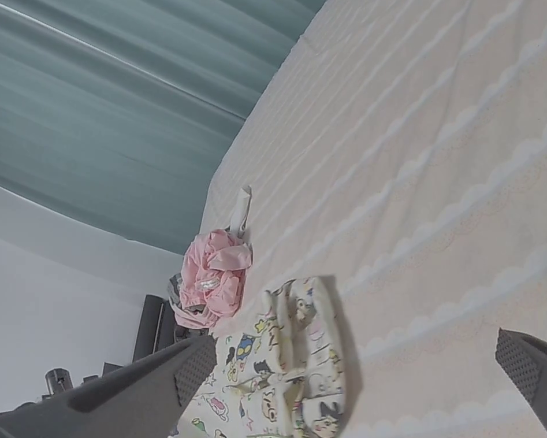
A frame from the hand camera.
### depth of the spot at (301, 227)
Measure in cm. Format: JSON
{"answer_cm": 48.4}

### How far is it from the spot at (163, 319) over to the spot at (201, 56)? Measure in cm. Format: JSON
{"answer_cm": 214.3}

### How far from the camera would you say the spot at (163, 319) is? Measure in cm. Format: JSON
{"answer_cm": 261.9}

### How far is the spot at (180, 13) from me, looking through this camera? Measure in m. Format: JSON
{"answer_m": 1.305}

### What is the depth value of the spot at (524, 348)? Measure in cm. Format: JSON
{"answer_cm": 6.4}

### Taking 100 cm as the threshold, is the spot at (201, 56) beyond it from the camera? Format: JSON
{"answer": true}

